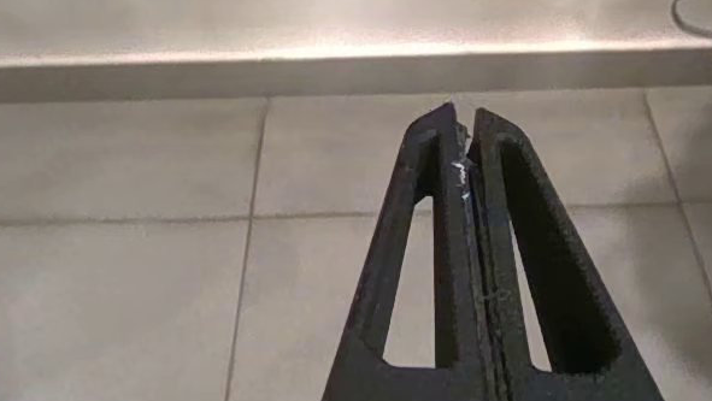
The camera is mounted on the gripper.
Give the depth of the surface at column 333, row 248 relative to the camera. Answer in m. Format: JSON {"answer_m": 1.030}
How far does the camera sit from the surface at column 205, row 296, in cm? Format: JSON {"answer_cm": 99.3}
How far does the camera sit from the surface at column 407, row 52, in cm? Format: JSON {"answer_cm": 114.8}
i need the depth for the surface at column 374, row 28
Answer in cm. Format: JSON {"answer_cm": 113.2}
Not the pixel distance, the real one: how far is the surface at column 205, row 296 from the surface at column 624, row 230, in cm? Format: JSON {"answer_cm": 54.5}
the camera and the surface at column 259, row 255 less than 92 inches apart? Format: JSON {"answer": true}
